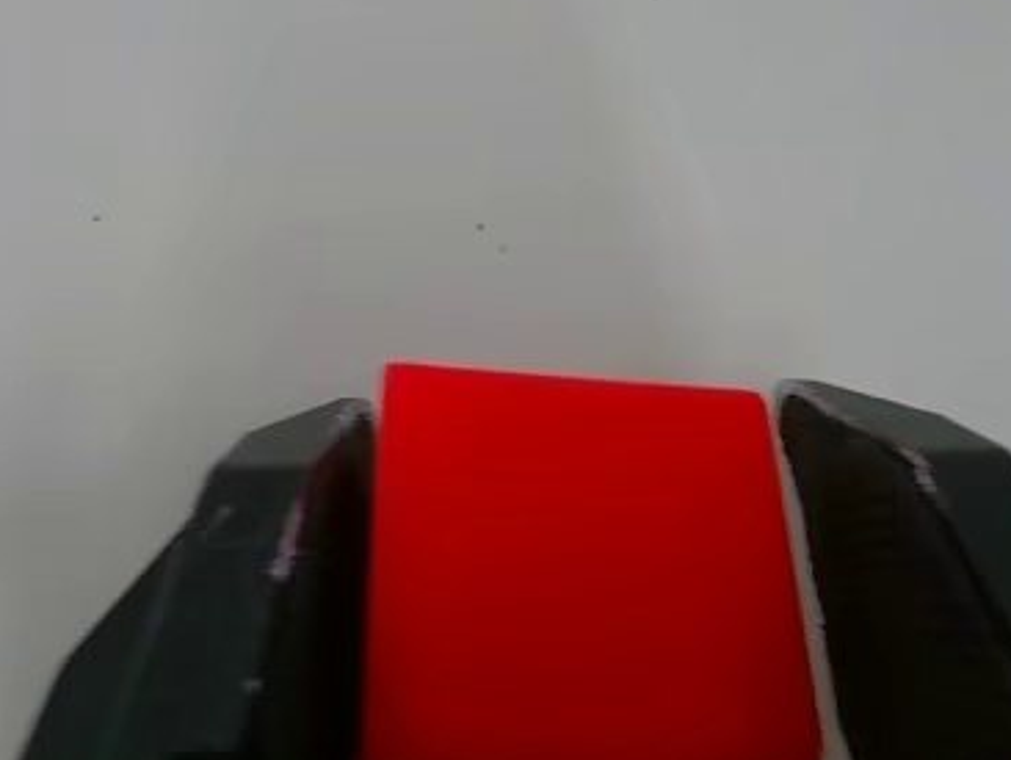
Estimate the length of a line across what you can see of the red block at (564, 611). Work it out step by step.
Real span ≈ 3.3 cm
Endpoints: (367, 602), (803, 622)
Apparent span = √((803 - 367)² + (622 - 602)²) = 436 px
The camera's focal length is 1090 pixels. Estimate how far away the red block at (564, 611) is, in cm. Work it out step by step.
Depth = focal length × real span / apparent span = 1090 × 3.3 / 436 = 8.2 cm
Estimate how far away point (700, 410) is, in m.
0.091
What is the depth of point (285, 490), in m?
0.075
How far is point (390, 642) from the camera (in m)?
0.078
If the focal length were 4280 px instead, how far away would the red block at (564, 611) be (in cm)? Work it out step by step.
Depth = focal length × real span / apparent span = 4280 × 3.3 / 436 = 32.4 cm
